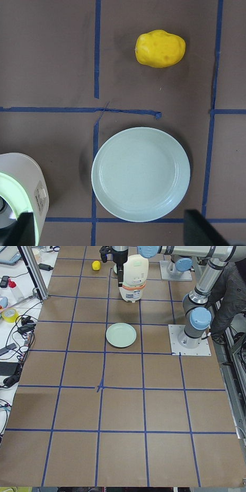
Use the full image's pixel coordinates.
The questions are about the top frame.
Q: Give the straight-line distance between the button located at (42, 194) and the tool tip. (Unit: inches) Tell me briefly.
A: About 12 inches from the button located at (42, 194).
